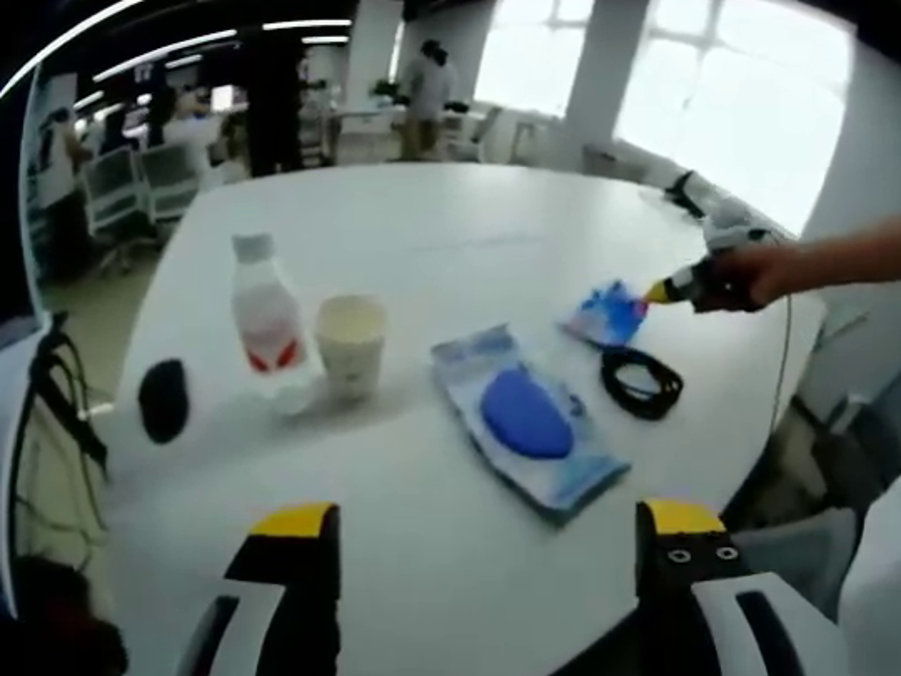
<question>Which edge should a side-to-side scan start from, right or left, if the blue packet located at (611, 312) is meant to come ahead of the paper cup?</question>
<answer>right</answer>
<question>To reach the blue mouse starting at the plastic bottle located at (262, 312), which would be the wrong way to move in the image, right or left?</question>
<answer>left</answer>
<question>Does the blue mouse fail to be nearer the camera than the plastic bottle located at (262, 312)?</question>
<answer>yes</answer>
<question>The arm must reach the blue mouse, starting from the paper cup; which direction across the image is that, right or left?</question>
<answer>right</answer>
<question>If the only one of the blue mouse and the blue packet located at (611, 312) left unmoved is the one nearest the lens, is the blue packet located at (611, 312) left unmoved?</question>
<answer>no</answer>
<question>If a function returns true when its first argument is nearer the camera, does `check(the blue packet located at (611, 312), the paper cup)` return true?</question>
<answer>no</answer>
